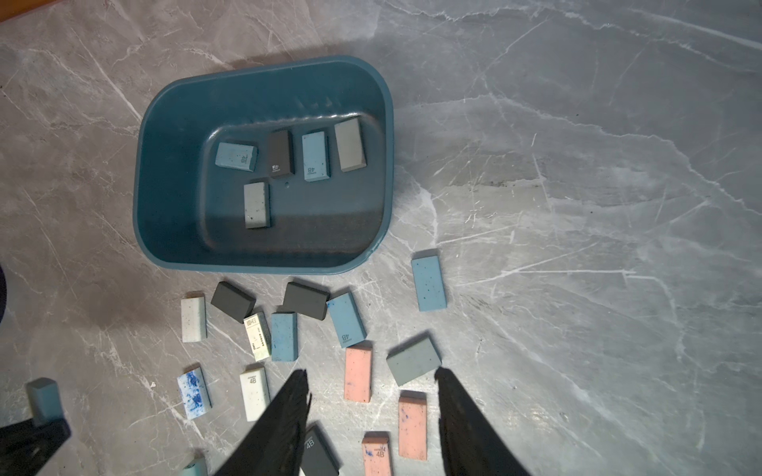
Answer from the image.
So how far away from us is the storage box at pixel [264, 268] in this picture (centimeters)? -> 21.4 cm.
If you want to line up with the storage box at pixel [264, 268], is it a left or a right move? -> Left.
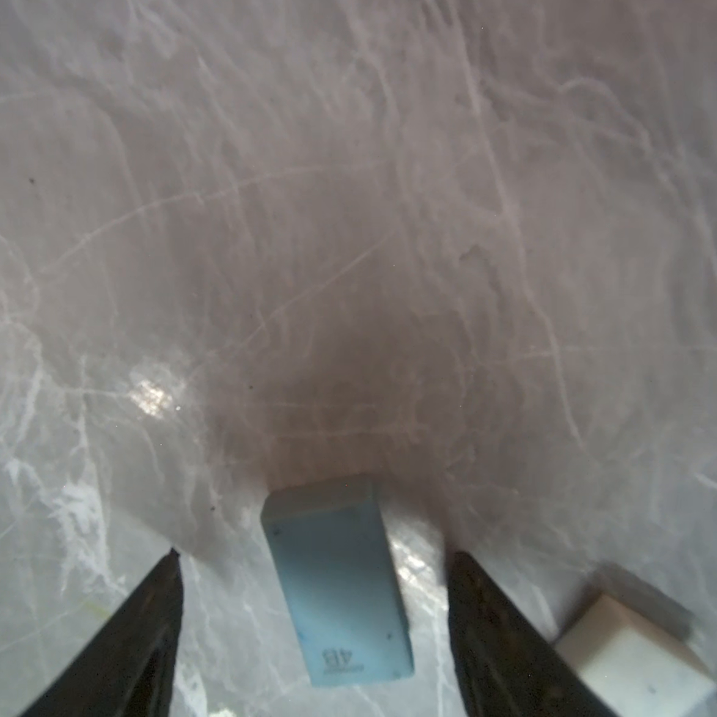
So how far away from us is the light blue eraser in this picture (centimeters)? -> 8.9 cm.
